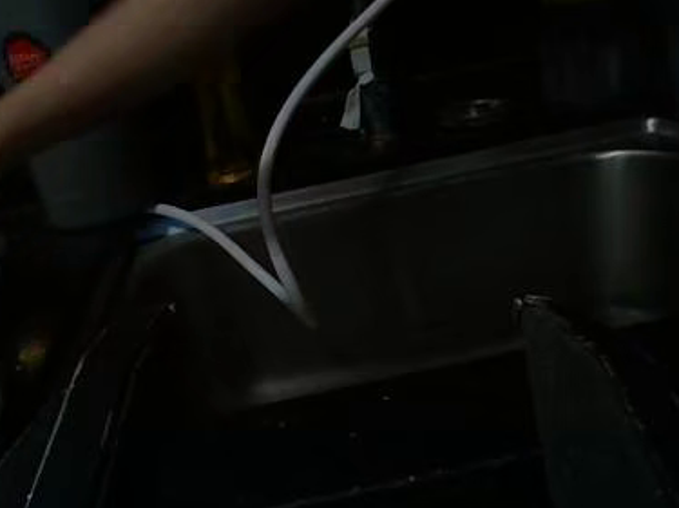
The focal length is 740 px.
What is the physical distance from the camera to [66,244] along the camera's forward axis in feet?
2.037

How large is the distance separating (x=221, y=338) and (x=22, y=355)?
0.916 feet

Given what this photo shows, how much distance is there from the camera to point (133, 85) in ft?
1.495

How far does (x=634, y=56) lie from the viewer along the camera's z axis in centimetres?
71.6

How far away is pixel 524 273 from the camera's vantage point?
2.358 ft

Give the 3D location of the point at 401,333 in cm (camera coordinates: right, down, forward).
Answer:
(5.9, 7.5, 72.4)

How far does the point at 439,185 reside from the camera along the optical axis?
68.4 centimetres

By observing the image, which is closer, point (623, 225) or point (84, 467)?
point (84, 467)

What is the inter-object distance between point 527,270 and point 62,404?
26.51 inches

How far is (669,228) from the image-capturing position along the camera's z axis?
66.1 cm

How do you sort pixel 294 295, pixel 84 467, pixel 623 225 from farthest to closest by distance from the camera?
pixel 623 225 → pixel 294 295 → pixel 84 467

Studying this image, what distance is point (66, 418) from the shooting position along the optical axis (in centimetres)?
7.6

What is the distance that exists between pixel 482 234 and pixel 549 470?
1.997 feet

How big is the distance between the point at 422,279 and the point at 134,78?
35.6 centimetres

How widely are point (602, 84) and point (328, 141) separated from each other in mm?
272

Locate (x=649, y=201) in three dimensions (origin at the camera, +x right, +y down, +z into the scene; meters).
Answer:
(0.272, -0.048, 0.666)

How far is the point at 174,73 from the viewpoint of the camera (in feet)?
1.522

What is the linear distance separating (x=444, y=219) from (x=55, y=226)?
0.358 meters

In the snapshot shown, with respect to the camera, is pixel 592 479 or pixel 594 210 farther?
pixel 594 210

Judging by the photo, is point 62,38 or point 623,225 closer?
point 62,38

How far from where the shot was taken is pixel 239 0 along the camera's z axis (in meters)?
0.449

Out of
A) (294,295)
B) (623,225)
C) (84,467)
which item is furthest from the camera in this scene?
(623,225)

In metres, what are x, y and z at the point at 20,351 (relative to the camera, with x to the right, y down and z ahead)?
(-0.186, 0.057, 0.425)
